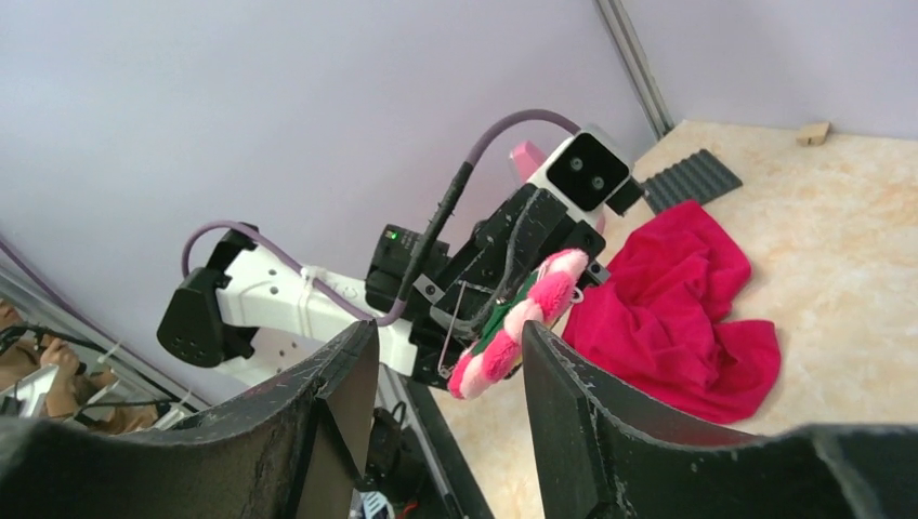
Q1. Which side of the fingers is the garment @ (648, 330) on, and how far over in metres?
A1. It's 0.216 m right.

Q2. Along the direction of approach, how far does the garment @ (648, 330) lie ahead of the tips in metres?
A2. 0.198 m in the pointing direction.

